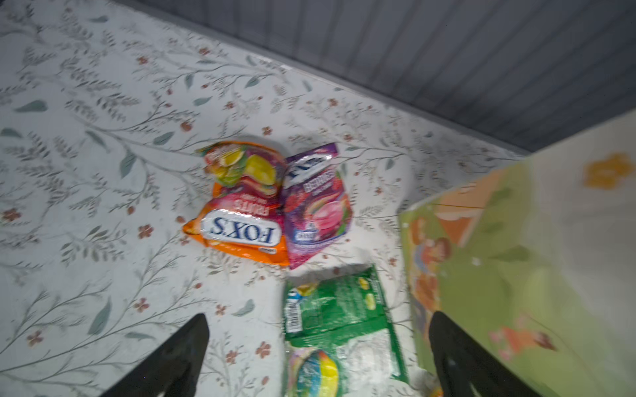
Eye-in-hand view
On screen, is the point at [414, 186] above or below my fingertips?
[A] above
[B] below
A
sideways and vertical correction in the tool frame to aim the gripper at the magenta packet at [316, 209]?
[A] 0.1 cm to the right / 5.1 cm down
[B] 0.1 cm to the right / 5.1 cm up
A
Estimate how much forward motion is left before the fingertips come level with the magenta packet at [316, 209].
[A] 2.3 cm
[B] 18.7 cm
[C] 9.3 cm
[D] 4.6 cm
B
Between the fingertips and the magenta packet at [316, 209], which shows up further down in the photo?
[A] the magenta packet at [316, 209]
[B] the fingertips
B
